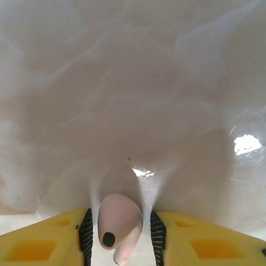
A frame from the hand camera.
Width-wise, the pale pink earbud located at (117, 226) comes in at 0.015 m.
